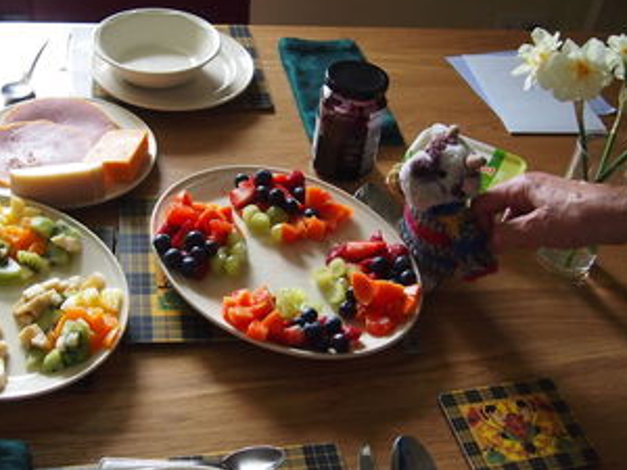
1. Let me know the depth of the clear glass vase. Give it in metres. Roughly is fine.
Roughly 1.10 m
2. Depth reading at the floral coaster? Give it in metres. Roughly is fine.
Roughly 0.95 m
3. Need depth of the silver spoon @ x=230, y=462 from the camera. Give it in metres. Roughly is fine.
Roughly 0.89 m
